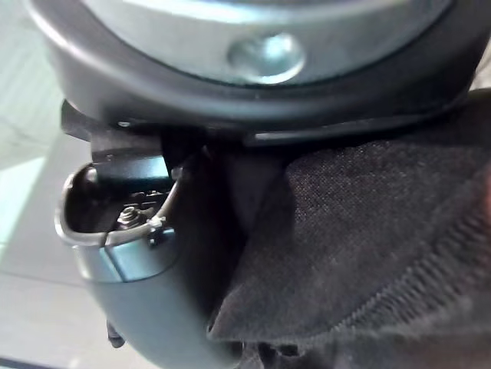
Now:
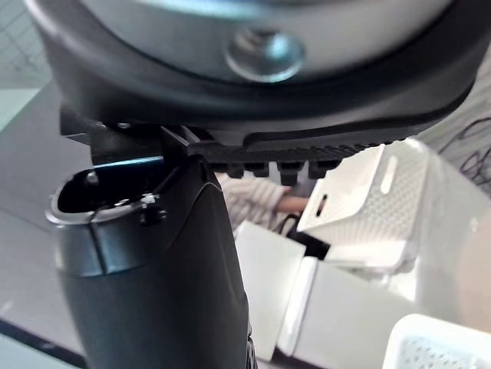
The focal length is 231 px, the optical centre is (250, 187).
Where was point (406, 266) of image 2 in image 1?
hidden
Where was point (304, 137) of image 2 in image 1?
on the gripper
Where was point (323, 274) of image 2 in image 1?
hidden
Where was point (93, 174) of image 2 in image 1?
on the gripper
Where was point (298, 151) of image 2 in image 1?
on the gripper
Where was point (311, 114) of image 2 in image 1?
on the gripper
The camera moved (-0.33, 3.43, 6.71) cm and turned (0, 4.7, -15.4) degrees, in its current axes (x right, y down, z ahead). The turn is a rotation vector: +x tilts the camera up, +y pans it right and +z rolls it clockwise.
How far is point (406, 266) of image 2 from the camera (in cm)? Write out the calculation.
Match in image 1: hidden, so can't triangulate
Estimated depth ≈ 50.7 cm
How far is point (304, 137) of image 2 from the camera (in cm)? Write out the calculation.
Match in image 1: it moves with the camera, so can't triangulate
Estimated depth ≈ 6.6 cm
